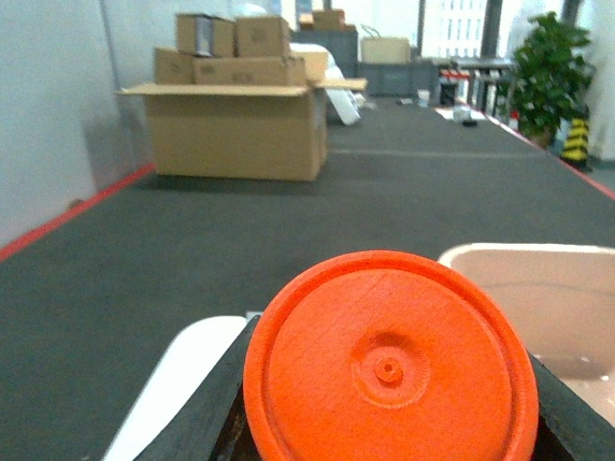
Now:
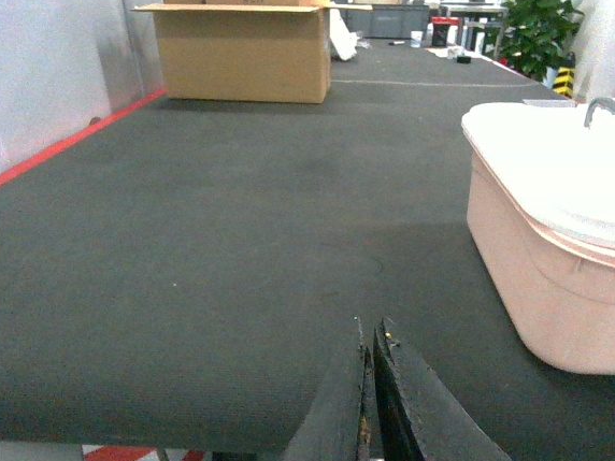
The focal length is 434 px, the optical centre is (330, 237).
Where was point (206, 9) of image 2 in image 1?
[193, 92]
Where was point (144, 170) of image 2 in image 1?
[104, 273]
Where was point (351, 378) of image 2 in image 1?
on the gripper
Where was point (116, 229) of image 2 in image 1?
[46, 363]
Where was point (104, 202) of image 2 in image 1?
[47, 321]
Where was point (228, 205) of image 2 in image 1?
[179, 328]
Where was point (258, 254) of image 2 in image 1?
hidden
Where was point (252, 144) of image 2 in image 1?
[227, 238]
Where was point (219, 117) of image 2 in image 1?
[203, 200]
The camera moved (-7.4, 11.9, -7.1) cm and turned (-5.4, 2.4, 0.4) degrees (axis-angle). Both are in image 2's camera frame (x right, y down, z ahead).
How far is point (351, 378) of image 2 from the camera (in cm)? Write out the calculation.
In image 1: it moves with the camera, so can't triangulate
Depth by eye ~ 8.0 cm
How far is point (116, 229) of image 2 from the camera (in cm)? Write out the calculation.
In image 1: (46, 363)
Lens distortion: small
With the camera's turn undone = (46, 363) rotated by (5.4, -2.4, -0.4) degrees = (27, 325)
Parallax in y = 325 - 229 = 96 px
Pixels from centre = 325 - 237 = 88 px
Depth = (focal length * move down - pixels from centre * move ahead) / parallax = (434 * 11.9 - 88 * (-7.1)) / 96 = (5164.6 - (-624.8)) / 96 = 5789.4 / 96 = 60.3 cm
